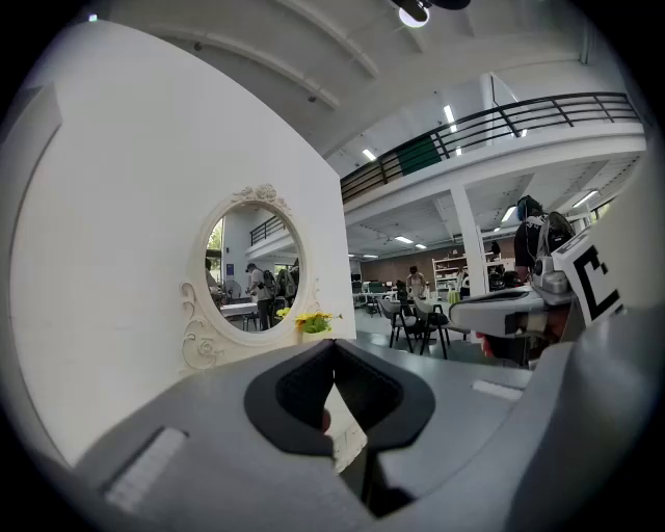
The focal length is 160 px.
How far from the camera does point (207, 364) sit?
401mm

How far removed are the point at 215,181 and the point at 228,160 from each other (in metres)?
0.129

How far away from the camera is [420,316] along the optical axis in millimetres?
1948

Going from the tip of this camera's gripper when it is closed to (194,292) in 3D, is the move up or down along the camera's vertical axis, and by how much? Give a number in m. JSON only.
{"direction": "down", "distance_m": 0.043}

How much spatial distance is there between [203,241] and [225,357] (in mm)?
429

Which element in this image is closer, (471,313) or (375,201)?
(471,313)

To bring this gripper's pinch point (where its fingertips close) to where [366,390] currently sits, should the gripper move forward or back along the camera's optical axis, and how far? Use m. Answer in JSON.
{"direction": "back", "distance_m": 0.042}

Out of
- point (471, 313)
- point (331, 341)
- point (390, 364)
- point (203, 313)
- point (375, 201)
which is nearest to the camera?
point (390, 364)

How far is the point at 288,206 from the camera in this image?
0.760m

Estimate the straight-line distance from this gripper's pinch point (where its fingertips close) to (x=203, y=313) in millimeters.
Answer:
559

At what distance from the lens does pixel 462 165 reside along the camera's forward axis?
1.741 metres

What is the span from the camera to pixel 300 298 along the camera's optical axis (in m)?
0.761

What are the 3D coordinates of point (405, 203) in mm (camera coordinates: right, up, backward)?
(1348, 1099, -2584)

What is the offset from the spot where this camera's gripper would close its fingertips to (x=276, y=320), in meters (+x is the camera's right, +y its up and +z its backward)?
(-0.269, -0.221, -0.597)

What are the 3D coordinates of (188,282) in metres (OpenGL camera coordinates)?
(-0.467, -0.061, -0.407)

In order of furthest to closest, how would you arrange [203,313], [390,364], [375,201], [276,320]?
[375,201] → [276,320] → [203,313] → [390,364]

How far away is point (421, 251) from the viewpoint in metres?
5.676

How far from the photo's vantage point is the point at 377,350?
8.2 cm

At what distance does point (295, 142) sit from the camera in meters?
0.898

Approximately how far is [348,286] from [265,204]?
75.1cm

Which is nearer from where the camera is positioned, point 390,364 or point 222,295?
point 390,364

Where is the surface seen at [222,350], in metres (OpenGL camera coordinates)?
(-0.392, -0.315, -0.458)

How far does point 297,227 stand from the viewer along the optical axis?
2.593 ft

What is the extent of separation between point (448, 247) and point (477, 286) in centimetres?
445.6

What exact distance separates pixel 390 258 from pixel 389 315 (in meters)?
3.776

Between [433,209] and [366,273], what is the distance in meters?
2.970

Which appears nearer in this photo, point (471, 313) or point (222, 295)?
point (471, 313)
